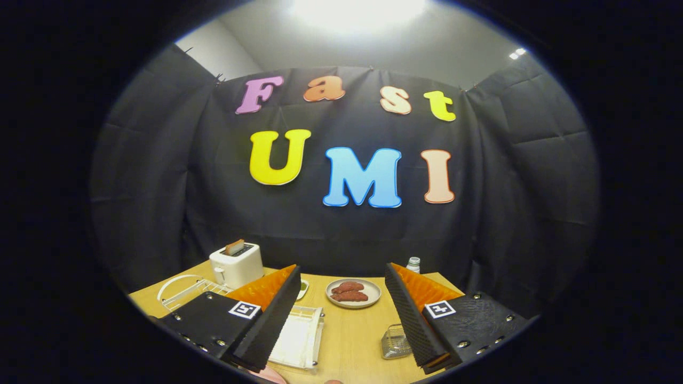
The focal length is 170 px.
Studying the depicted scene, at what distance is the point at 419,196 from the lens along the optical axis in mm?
777

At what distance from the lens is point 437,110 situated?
79.4 centimetres

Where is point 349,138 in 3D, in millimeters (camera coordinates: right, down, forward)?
(13, -328, 783)

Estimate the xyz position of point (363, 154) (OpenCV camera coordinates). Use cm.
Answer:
(7.5, -23.2, 78.1)

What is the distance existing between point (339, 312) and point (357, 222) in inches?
17.48

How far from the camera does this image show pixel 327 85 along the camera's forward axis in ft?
2.59

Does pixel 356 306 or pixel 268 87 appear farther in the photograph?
pixel 268 87

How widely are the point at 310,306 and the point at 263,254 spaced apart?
406 mm

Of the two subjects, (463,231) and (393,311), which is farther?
(463,231)

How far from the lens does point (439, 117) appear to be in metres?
0.79

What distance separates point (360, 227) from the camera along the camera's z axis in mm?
770

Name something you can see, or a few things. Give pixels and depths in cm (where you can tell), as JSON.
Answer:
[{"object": "wooden table", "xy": [352, 341]}, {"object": "white toaster", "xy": [236, 264], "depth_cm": 42.9}, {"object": "small bottle", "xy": [413, 263], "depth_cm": 49.6}, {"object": "white wire rack", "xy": [181, 290]}, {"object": "flat white tray", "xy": [299, 336]}, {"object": "small mesh basket", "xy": [396, 341]}]

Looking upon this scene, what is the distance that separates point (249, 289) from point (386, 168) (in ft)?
2.53

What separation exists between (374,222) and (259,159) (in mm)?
646

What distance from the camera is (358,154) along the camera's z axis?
78.0 centimetres

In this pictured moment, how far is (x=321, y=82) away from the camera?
2.597 feet

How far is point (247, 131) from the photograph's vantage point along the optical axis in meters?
0.76
